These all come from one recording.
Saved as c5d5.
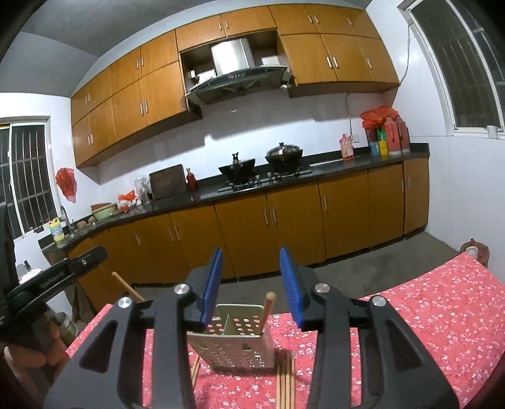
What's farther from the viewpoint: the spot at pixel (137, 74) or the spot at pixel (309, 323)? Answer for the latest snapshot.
The spot at pixel (137, 74)
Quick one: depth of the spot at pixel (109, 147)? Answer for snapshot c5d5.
1.54 meters
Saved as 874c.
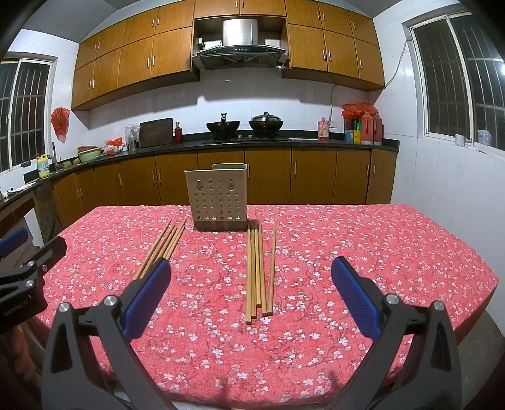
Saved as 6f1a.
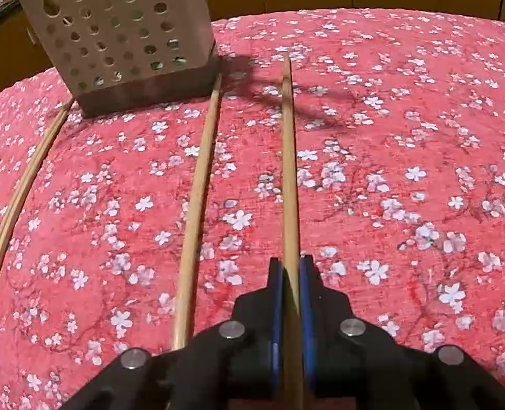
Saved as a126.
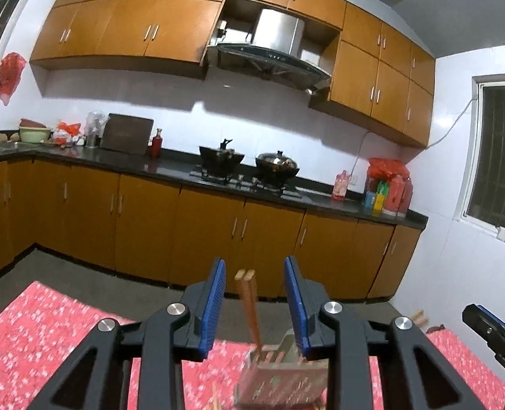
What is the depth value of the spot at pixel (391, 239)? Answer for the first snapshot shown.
1.38 meters
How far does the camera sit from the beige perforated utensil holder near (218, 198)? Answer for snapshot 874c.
0.42 meters
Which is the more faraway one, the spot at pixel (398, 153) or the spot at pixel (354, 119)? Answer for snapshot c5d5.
The spot at pixel (354, 119)
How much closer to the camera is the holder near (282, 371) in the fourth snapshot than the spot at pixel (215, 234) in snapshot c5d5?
1.19 meters
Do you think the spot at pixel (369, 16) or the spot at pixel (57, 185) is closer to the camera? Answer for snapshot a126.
The spot at pixel (57, 185)
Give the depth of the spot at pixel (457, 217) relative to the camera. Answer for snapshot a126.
1.32 meters
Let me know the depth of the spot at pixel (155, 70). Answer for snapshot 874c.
1.34 meters
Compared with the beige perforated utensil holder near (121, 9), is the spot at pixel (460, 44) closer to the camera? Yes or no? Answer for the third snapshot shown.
No
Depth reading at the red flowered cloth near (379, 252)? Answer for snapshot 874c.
0.33 meters
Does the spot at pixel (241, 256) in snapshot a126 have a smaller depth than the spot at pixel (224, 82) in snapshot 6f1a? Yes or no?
No
